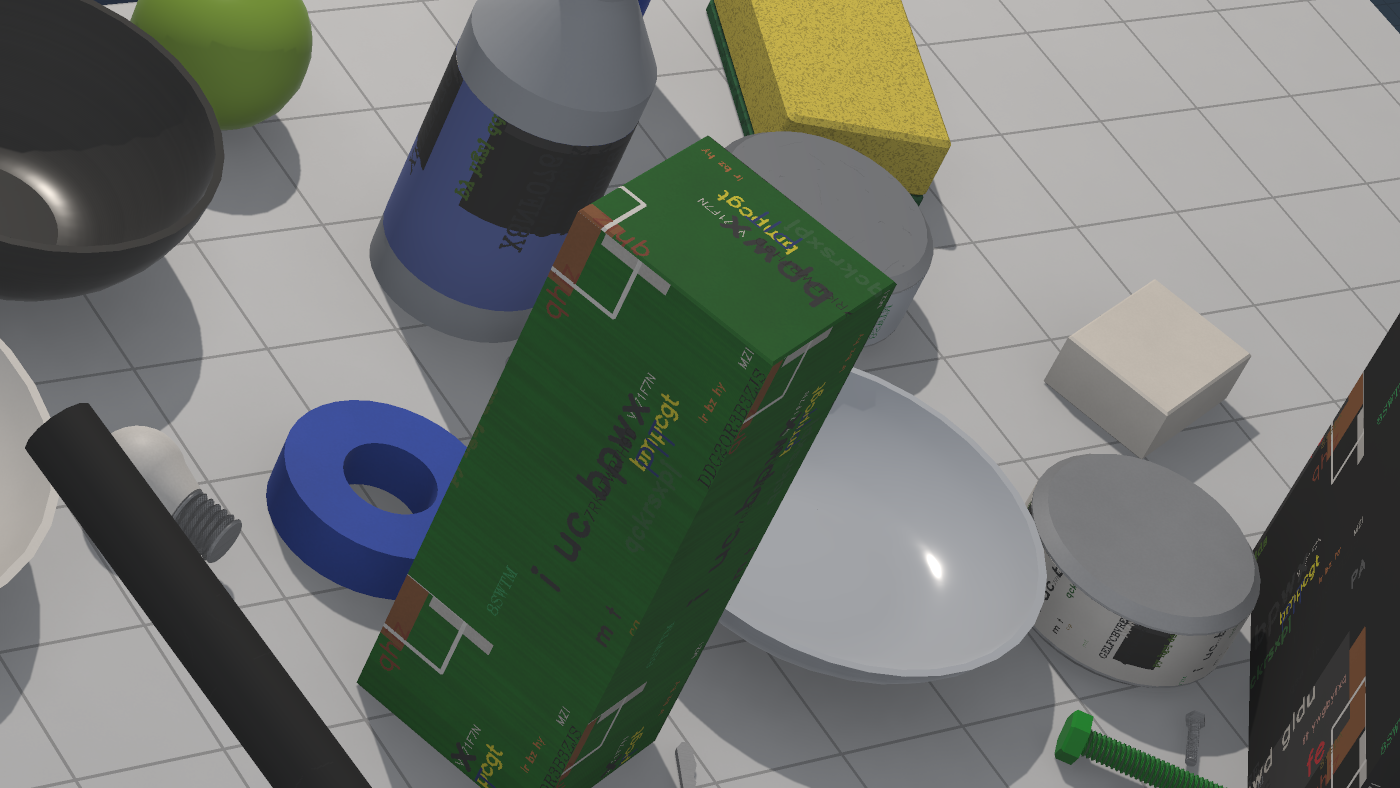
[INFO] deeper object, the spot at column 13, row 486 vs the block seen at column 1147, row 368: The block seen at column 1147, row 368.
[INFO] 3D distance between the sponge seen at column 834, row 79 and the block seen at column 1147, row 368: 0.16 m.
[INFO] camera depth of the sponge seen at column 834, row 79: 1.82 m.
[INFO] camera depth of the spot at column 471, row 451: 1.48 m.
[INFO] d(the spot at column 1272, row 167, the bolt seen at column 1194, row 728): 0.35 m.
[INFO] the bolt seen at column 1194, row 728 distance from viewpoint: 1.67 m.
